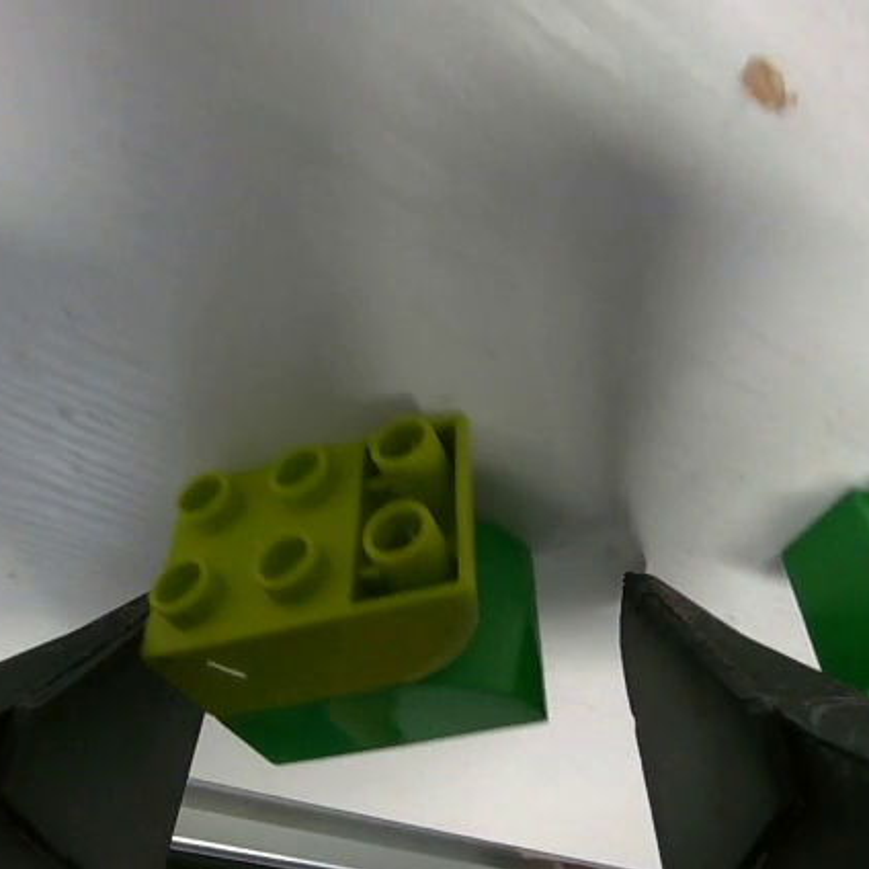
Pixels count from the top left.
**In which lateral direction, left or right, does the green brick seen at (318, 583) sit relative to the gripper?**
left

